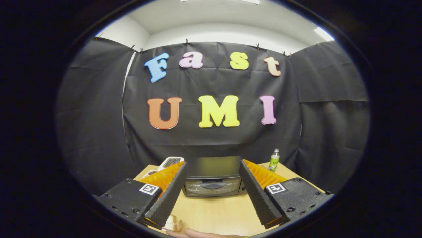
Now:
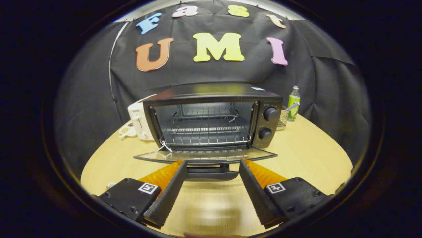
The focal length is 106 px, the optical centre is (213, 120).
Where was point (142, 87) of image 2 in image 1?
[155, 142]
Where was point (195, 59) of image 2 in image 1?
[200, 124]
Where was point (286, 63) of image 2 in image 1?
[274, 121]
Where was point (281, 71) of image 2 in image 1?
[270, 128]
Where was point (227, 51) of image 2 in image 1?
[226, 117]
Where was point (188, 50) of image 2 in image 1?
[194, 115]
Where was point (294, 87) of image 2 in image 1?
[275, 150]
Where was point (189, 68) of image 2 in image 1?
[195, 132]
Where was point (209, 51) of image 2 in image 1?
[211, 117]
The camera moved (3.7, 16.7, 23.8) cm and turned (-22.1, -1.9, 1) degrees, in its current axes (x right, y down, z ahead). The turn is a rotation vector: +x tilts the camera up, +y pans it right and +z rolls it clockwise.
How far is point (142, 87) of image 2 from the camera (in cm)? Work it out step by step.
Same point in image 1: (155, 142)
Lens distortion: too large to triangulate
Estimated depth ≈ 57.7 cm
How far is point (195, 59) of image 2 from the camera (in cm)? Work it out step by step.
Same point in image 1: (200, 124)
Lens distortion: too large to triangulate
Estimated depth ≈ 56.4 cm
